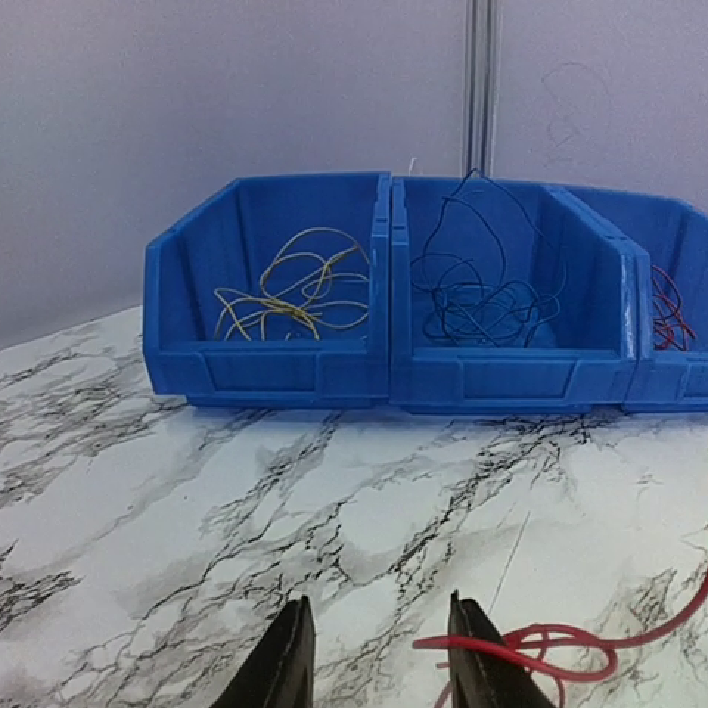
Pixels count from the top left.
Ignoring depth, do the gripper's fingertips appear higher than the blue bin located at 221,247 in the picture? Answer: no
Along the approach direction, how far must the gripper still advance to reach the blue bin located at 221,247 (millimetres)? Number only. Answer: 337
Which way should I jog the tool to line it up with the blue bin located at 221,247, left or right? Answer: left
